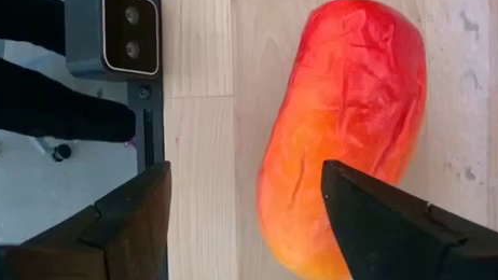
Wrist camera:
Operator: In the eye-in-hand camera, how far vertically is the mango from the gripper's approach line, in centimeters? Use signs: + is up.
Robot: 0.6
Operator: How far laterally do the gripper fingers have to travel to be aligned with the mango, in centimeters? Use signs: + is left.
Robot: -3.7
Operator: How far to go forward till I'm level with the mango, in centimeters?
Robot: 1.9
